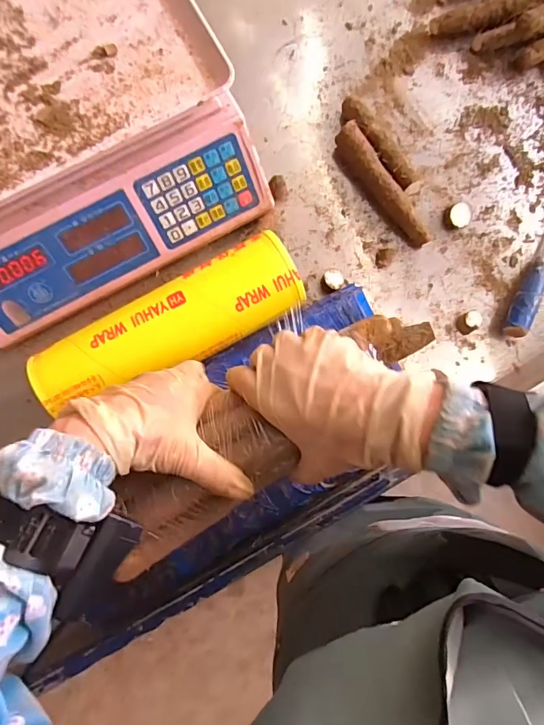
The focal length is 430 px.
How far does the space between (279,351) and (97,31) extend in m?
0.346

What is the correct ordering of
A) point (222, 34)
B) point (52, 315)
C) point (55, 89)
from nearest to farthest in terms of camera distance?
point (55, 89), point (52, 315), point (222, 34)

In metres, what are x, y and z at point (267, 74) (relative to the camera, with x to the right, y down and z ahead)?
(-0.006, -0.351, 0.525)

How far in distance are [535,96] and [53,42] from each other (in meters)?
0.547

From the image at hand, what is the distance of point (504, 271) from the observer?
1.649ft

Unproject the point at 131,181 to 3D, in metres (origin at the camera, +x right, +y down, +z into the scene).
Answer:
(-0.137, -0.176, 0.418)

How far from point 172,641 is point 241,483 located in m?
1.181

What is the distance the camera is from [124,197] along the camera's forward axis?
422 mm

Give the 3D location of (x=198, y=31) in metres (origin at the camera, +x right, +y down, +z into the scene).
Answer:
(-0.068, -0.306, 0.397)

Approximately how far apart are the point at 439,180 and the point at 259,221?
223 millimetres

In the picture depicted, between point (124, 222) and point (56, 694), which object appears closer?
point (124, 222)

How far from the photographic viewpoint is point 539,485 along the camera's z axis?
0.784 feet

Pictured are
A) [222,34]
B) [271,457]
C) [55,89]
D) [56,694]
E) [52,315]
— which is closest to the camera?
[271,457]

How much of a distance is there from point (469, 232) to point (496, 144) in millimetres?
122

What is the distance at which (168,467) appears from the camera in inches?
12.14

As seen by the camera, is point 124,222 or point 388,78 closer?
point 124,222

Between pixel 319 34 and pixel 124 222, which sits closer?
pixel 124 222

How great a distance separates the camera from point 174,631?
124.0 centimetres

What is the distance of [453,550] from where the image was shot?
0.301m

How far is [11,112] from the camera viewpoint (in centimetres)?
38.5

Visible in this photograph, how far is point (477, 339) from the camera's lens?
0.490 metres

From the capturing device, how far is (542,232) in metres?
0.507

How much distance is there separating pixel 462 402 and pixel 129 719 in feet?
4.619
